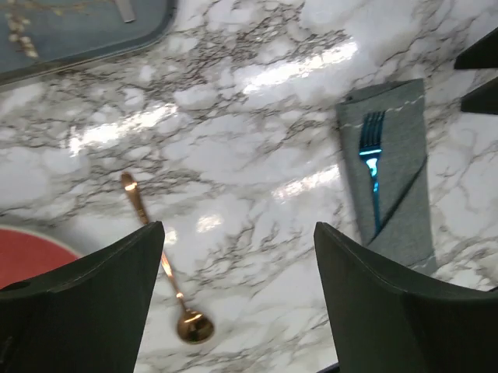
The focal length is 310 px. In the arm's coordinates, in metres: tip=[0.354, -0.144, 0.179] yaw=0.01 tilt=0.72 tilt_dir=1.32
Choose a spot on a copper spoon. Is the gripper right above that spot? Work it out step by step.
Copper spoon: at (194, 326)
Where the gripper would land: (209, 179)
Error right in the image ≈ -0.021 m
Error up in the image ≈ -0.163 m
Image right, in the arm's axes = (cos(yaw), sin(yaw)) = (cos(0.01), sin(0.01)) = (1.000, 0.010)
Image up, in the arm's axes = (-sin(yaw), cos(yaw)) = (-0.010, 1.000)
Move = error right × image right + error up × image up = -0.021 × (1.000, 0.010) + (-0.163) × (-0.010, 1.000) = (-0.019, -0.163) m
New position = tip + move = (0.354, -0.144) + (-0.019, -0.163) = (0.335, -0.307) m
Distance to move = √((-0.019)² + (-0.163)²) = 0.164 m
Lined up (within 0.02 m)? 0.164 ≥ 0.02, so no
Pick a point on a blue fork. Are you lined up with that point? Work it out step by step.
Blue fork: at (370, 151)
Where the gripper would land: (209, 179)
Error right in the image ≈ 0.165 m
Error up in the image ≈ 0.026 m
Image right, in the arm's axes = (cos(yaw), sin(yaw)) = (cos(0.01), sin(0.01)) = (1.000, 0.010)
Image up, in the arm's axes = (-sin(yaw), cos(yaw)) = (-0.010, 1.000)
Move = error right × image right + error up × image up = 0.165 × (1.000, 0.010) + 0.026 × (-0.010, 1.000) = (0.165, 0.028) m
New position = tip + move = (0.354, -0.144) + (0.165, 0.028) = (0.519, -0.116) m
Distance to move = √(0.165² + 0.028²) = 0.167 m
Lined up (within 0.02 m)? 0.167 ≥ 0.02, so no
